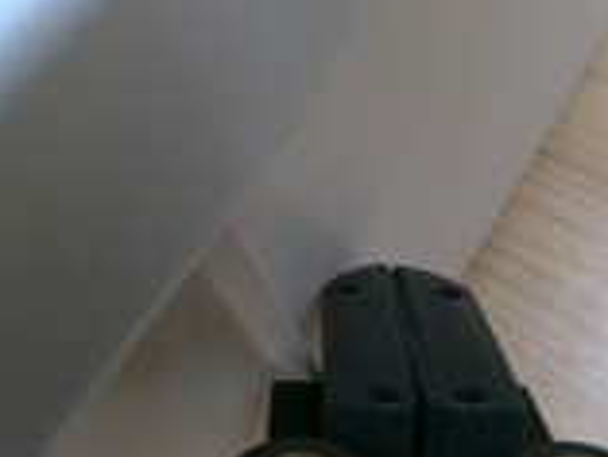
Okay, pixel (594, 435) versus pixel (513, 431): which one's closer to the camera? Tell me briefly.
pixel (513, 431)
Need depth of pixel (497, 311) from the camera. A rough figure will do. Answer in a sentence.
Its depth is about 16 cm.
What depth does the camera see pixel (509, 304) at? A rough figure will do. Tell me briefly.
About 16 cm from the camera.
